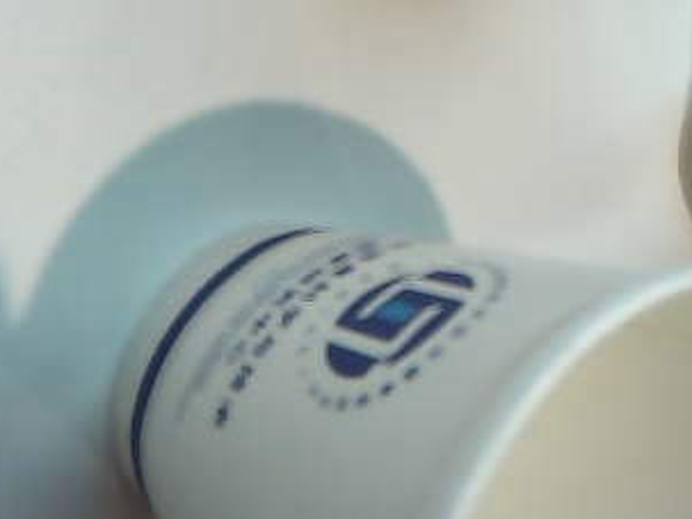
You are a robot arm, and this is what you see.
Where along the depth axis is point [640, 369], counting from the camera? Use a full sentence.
The camera depth at point [640, 369] is 137 millimetres.

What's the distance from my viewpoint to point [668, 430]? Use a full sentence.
Point [668, 430] lies at roughly 137 millimetres from the camera.

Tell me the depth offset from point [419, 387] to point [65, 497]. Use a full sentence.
The depth of point [65, 497] minus the depth of point [419, 387] comes out to 58 millimetres.

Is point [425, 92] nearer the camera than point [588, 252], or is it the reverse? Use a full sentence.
When point [425, 92] and point [588, 252] are compared by distance to the camera, the closer is point [425, 92].

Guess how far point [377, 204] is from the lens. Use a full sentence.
From the viewpoint of this photo, point [377, 204] is 180 millimetres away.

